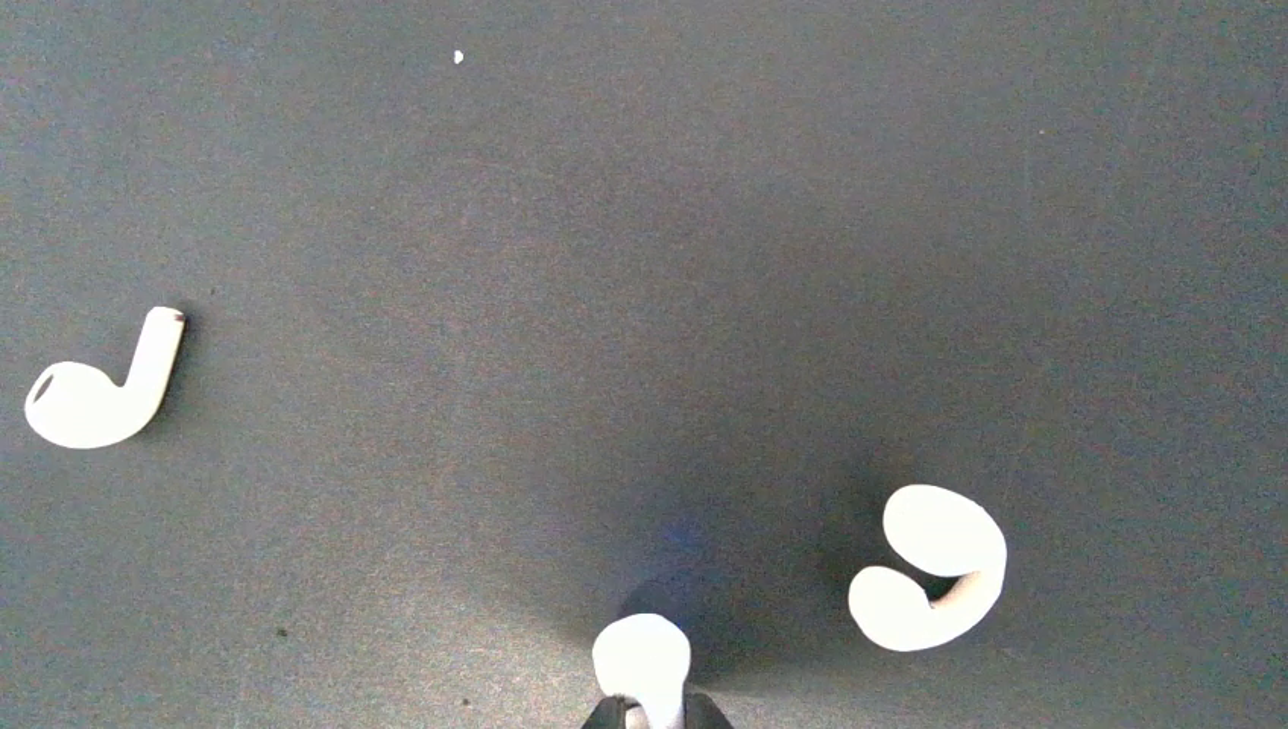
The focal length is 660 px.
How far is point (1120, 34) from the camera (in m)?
0.114
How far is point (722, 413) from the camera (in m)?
0.120
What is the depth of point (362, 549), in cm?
12.7
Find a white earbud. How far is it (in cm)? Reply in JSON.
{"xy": [940, 530], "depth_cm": 10.7}
